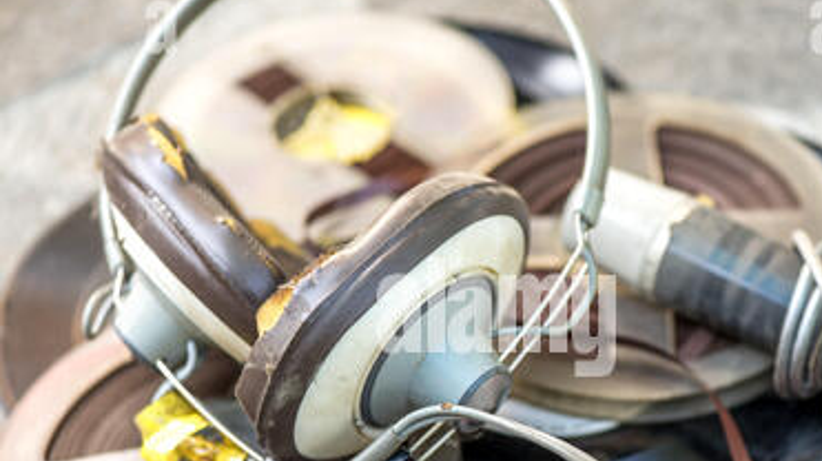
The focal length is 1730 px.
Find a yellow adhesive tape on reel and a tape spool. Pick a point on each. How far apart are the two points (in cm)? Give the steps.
Yellow adhesive tape on reel: pixel (185, 439), depth ≈ 65.2 cm
Tape spool: pixel (703, 171), depth ≈ 76.0 cm
Gap in the image plane ≈ 23.7 cm
Depth gap = 76.0 − 65.2 = 10.8 cm
Distance = √(gap in the image plane² + depth gap²) = √(23.7² + 10.8²) = 26.0 cm
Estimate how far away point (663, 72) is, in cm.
86.2
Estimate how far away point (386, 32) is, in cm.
84.5
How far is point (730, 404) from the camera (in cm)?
69.7
